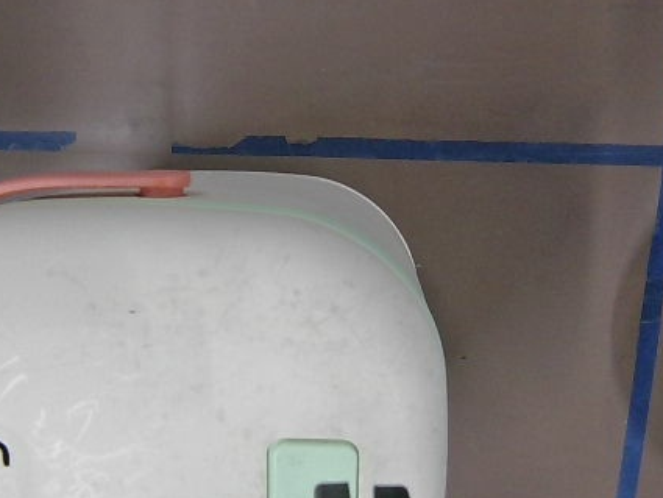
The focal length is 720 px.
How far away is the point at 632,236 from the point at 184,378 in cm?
25.5

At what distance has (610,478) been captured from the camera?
0.392m

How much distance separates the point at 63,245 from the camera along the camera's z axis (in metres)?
0.204

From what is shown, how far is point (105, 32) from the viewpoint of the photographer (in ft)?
1.189

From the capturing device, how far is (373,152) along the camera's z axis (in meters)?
0.365

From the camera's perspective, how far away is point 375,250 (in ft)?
0.715

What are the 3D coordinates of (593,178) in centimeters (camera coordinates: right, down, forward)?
(12.9, -3.5, 35.9)

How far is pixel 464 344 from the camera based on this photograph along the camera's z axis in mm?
383

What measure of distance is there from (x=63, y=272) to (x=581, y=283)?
0.264m

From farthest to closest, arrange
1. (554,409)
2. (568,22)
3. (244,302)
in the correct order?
(554,409) → (568,22) → (244,302)

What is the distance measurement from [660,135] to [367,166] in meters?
0.142

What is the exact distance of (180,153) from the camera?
37.3 cm

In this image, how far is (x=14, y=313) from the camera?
0.664 ft

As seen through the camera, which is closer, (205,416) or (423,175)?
(205,416)

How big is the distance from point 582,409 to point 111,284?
0.917 ft

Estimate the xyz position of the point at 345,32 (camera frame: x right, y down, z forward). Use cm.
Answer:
(0.7, -10.6, 35.4)

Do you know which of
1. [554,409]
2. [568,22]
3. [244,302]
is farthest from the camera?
[554,409]

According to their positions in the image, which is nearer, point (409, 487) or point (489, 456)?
point (409, 487)

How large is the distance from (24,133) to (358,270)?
25.1 cm

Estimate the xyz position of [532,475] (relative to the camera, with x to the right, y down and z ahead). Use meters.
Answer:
(0.110, 0.124, 0.395)

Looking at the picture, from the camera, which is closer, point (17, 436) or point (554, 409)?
point (17, 436)

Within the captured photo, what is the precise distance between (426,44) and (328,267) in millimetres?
190

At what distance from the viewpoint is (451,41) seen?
351 mm
